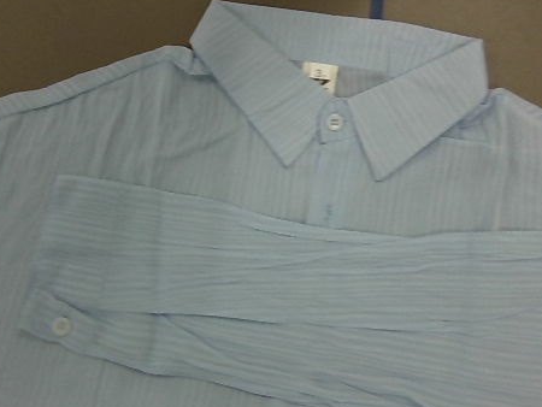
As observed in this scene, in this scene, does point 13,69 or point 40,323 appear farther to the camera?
point 13,69

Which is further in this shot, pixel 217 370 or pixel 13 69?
pixel 13 69

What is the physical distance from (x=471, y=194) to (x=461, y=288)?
6.6cm

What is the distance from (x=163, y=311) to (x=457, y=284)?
201mm

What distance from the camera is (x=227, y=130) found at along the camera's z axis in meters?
0.40

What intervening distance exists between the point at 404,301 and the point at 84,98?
27.1 centimetres

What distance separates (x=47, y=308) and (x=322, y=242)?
0.639ft

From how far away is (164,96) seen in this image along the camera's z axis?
0.40m

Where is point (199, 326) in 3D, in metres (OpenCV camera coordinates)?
(-0.049, 0.084, 0.381)

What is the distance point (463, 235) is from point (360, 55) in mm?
147

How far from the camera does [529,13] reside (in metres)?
0.42

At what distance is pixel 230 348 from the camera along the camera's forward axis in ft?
1.24

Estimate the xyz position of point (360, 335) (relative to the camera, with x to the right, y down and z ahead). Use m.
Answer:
(0.060, 0.088, 0.380)

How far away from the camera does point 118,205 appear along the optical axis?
39.4cm

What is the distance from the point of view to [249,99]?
1.323 feet

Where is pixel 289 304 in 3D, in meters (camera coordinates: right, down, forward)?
(0.013, 0.069, 0.384)

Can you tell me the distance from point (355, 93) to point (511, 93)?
111 mm

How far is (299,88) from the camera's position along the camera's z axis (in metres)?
0.41

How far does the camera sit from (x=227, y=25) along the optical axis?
1.335 feet

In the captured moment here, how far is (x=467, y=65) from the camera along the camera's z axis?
0.40m
